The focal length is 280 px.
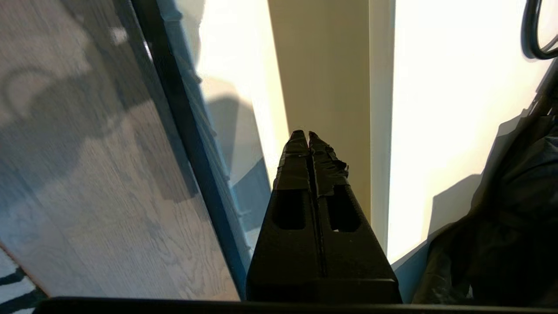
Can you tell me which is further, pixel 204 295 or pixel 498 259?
pixel 204 295

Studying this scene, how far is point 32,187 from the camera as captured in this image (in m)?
0.462

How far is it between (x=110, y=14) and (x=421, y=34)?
454 millimetres

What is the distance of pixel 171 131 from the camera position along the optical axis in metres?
0.523

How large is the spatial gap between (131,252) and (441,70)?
634mm

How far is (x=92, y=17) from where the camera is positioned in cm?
40.5

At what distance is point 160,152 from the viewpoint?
522mm

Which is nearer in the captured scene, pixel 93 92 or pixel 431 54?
pixel 431 54

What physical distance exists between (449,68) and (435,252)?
5.03 inches

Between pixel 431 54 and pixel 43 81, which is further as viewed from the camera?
pixel 43 81

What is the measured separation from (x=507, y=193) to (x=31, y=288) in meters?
0.738

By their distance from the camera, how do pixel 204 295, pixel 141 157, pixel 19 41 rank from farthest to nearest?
pixel 204 295 > pixel 141 157 > pixel 19 41

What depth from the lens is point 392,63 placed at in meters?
0.127

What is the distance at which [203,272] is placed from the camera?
0.674m

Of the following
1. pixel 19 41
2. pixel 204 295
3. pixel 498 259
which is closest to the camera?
pixel 498 259

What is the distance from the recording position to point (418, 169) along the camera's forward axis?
0.543 ft

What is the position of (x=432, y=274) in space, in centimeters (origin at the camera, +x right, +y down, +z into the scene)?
(10.2, 7.8, 18.6)

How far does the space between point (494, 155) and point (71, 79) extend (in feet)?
1.754

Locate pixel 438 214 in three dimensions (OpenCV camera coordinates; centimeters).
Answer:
(11.1, 4.0, 19.5)

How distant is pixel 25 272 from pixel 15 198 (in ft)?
0.512

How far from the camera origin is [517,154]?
0.184 m

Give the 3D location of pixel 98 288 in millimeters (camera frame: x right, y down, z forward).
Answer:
(-380, 274, 581)

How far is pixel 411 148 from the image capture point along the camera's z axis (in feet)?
0.511
